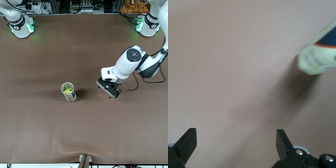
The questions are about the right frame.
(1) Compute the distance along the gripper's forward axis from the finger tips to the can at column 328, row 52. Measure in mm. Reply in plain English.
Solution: Ignoring sideways offset, the can at column 328, row 52 is ahead of the fingertips along the tool axis by 84 millimetres.
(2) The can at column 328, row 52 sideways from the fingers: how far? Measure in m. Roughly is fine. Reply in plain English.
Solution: The arm's lateral step to align the jaws with the can at column 328, row 52 is 0.16 metres to the right.
